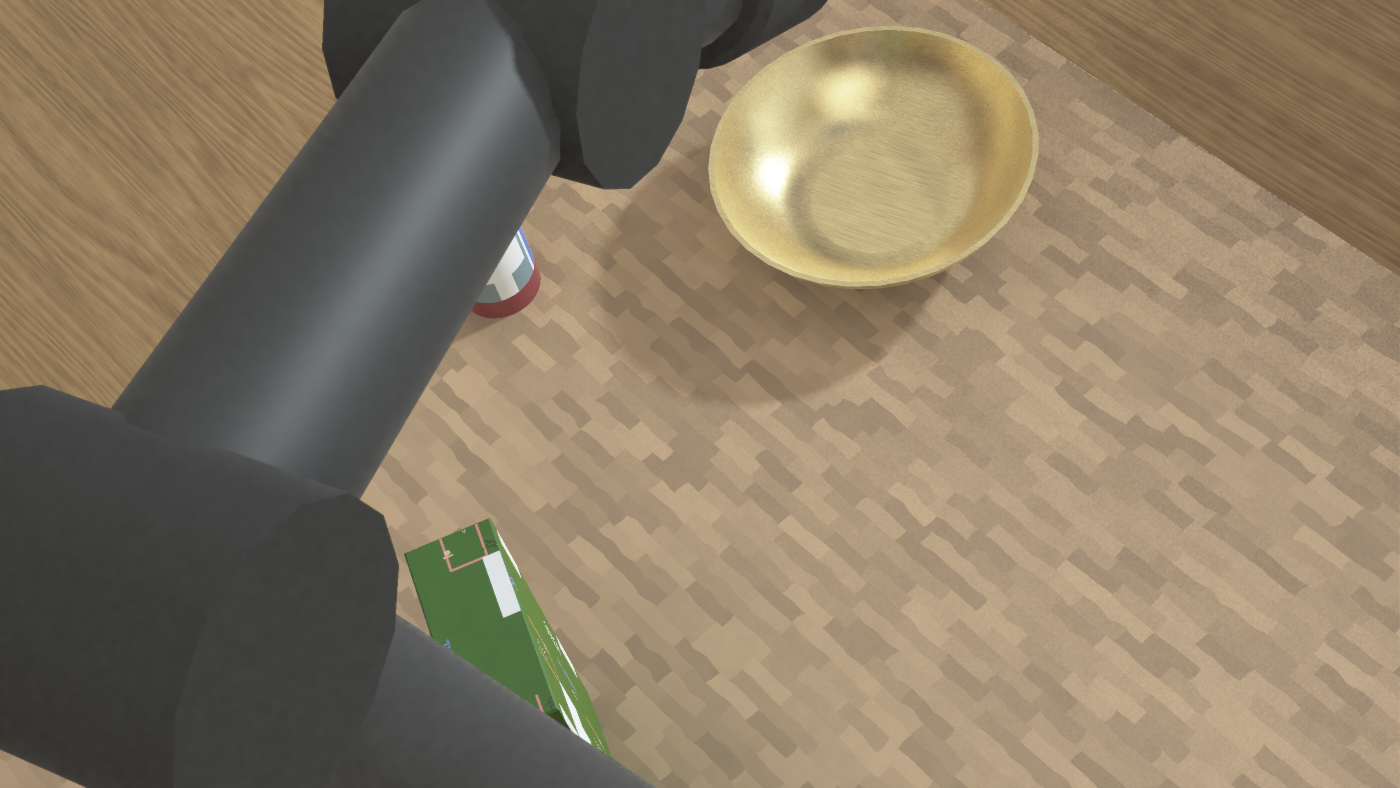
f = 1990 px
Question: Is the point at (100, 119) more in the foreground than the bowl @ (873, 157)? Reply YES or NO.
Answer: NO

Question: I'm checking: the point at (80, 560) further than 20 centimeters from the camera? Reply YES or NO.
Answer: YES

Question: Next, the distance between the bowl @ (873, 157) and the point at (839, 277). Answer in cm. No need to be exact.
Answer: 9 centimeters

Question: In this image, which is closer: the point at (745, 238) or the point at (29, 397)?
Answer: the point at (29, 397)

